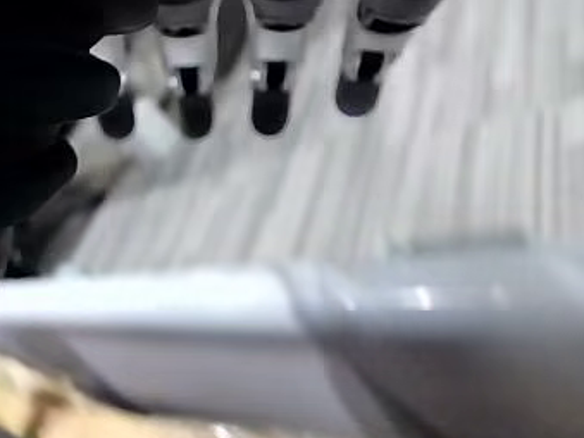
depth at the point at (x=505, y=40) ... 901 millimeters
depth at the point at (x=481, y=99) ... 859 millimeters
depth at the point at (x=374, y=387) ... 98 millimeters
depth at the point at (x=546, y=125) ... 766 millimeters
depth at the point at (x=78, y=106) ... 56 millimeters
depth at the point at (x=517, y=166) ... 751 millimeters
